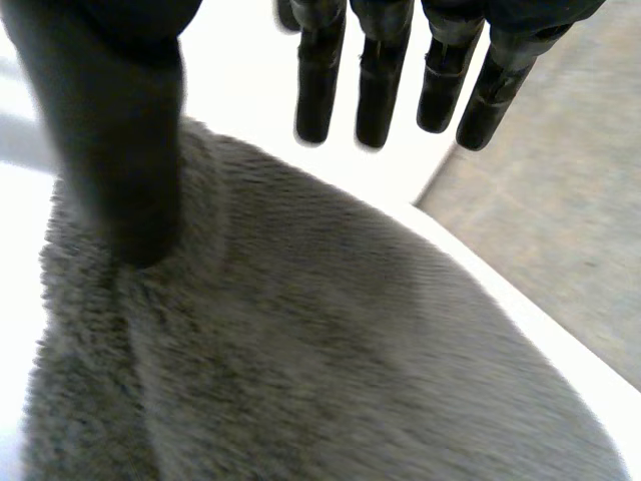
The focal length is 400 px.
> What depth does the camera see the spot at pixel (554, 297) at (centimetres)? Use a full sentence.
The camera sees the spot at pixel (554, 297) at a depth of 62.3 centimetres.
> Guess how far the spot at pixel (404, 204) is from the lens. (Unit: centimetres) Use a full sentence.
The camera is separated from the spot at pixel (404, 204) by 82.9 centimetres.
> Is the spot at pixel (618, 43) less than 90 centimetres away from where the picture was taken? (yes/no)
Yes
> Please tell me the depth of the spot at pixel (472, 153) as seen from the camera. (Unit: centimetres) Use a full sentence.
The spot at pixel (472, 153) appears at a camera distance of 81.1 centimetres.
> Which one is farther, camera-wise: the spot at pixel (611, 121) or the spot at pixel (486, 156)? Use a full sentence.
For the spot at pixel (611, 121) versus the spot at pixel (486, 156), the deeper object is the spot at pixel (486, 156).
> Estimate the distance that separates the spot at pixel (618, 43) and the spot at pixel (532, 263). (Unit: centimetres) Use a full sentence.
A straight line from the spot at pixel (618, 43) to the spot at pixel (532, 263) would be 37.8 centimetres long.
